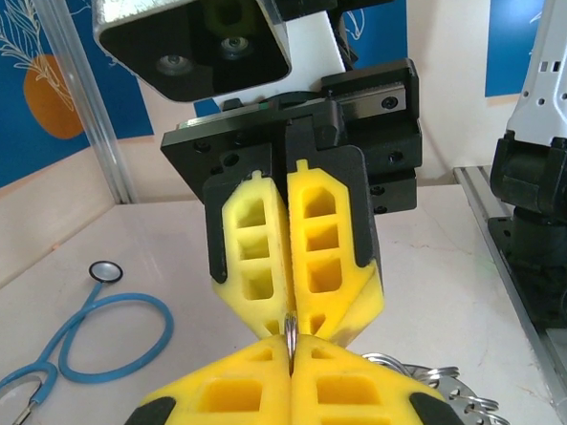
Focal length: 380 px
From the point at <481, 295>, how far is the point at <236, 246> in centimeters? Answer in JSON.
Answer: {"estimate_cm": 35.6}
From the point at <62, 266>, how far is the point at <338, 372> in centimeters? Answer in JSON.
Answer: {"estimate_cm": 65.5}
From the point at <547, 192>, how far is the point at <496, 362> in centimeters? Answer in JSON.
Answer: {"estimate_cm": 15.8}
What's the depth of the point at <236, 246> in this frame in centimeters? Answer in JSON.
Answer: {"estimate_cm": 12.2}
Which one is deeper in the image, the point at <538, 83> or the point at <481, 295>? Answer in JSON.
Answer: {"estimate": "point at <481, 295>"}
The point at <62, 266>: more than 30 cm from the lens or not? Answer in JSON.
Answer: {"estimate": true}
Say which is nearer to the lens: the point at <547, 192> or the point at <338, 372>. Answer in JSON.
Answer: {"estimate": "point at <338, 372>"}
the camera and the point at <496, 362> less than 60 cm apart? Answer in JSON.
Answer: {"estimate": true}
